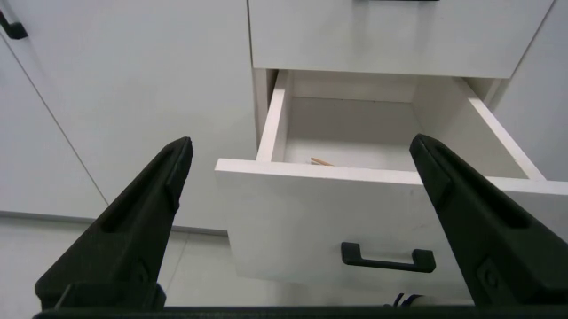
Let me check the distance from the black handle at column 387, row 264 to the point at column 280, row 198. In centimeters, please.
Answer: 14.8 cm
Calculate the distance from the point at column 362, row 229 to the point at column 31, row 154. In centimeters, please.
Answer: 69.7 cm
What's the length of the vector from the point at column 232, row 41 to the point at column 372, row 35 (centimeters)?
Answer: 19.7 cm
Report the depth value at the black handle at column 387, row 264. In centimeters, please.
Answer: 33.0 cm
So how far away from us is the point at column 362, row 229 in this picture (centimeters)?
Answer: 32.2 cm
What distance separates the point at column 280, row 198 from the camera (centimeters)?
Answer: 29.8 cm
By how much does the camera's distance to the point at column 31, row 154 exceed its distance to the point at column 372, row 35 (centimeters)?
Answer: 22.0 cm
